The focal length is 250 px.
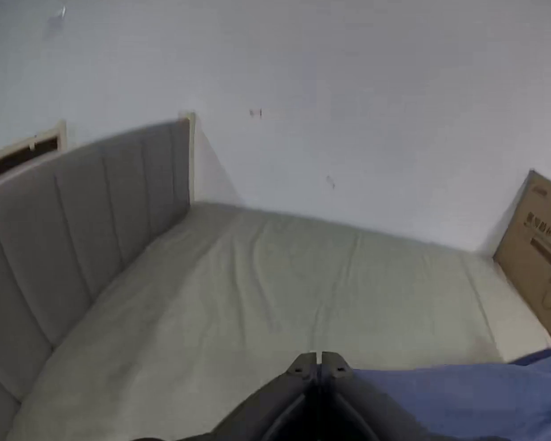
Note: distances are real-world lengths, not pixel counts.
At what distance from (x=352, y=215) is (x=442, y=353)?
0.69 metres

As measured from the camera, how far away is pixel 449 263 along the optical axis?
0.86 meters

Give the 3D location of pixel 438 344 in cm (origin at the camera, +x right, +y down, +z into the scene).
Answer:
(40.8, 31.1, 49.2)

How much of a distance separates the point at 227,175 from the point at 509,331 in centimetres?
123.6

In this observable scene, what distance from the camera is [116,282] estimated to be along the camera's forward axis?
0.62 metres

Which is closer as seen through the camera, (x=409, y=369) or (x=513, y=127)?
(x=409, y=369)

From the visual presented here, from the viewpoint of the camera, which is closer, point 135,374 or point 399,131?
point 135,374

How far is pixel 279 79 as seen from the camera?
2.884ft

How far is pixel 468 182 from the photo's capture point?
878mm

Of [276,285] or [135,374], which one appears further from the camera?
[276,285]

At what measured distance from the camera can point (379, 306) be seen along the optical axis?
0.62 meters

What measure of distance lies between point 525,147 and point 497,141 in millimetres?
177

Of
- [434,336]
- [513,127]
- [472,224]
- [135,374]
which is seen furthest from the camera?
[472,224]

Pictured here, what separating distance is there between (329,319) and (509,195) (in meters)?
1.07

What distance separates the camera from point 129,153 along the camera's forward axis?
66.5 cm

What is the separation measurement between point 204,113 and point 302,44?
0.47 metres

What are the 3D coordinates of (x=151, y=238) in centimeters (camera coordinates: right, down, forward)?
(-43.9, 5.1, 82.9)

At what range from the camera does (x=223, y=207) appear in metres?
1.10

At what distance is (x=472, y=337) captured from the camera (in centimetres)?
50.6

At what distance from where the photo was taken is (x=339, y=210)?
41.44 inches

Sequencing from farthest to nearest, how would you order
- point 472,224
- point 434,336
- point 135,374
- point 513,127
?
point 472,224 → point 513,127 → point 434,336 → point 135,374

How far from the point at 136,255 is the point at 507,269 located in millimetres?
1510

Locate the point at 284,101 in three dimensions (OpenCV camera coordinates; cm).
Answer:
(2.3, -46.1, 91.4)
